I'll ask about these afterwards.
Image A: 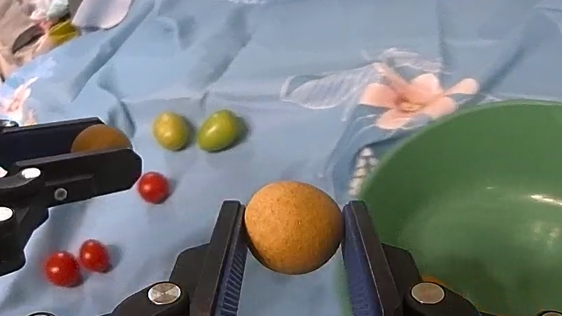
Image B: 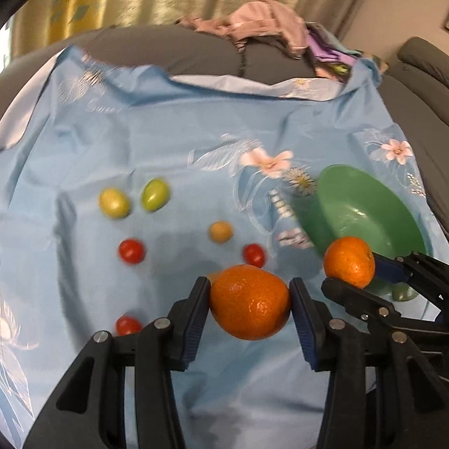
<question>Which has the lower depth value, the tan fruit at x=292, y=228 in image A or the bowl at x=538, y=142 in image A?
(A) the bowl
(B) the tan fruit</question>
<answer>(B)</answer>
